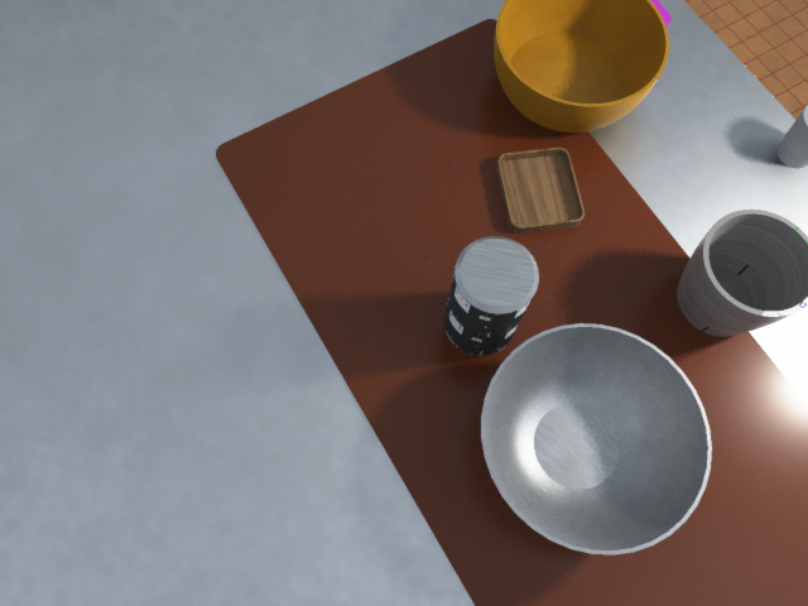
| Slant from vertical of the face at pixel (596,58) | 90° |
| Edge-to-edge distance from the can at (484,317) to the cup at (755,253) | 148 mm |
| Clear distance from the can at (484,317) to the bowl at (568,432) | 15 mm |
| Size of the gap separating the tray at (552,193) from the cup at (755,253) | 105 mm |
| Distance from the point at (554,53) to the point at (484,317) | 370 mm |
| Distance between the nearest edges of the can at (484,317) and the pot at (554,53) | 176 mm |
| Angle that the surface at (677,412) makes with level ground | 65° |
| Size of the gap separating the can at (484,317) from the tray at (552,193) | 69 mm |
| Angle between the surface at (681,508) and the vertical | 18° |
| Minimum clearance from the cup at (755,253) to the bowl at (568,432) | 64 mm |
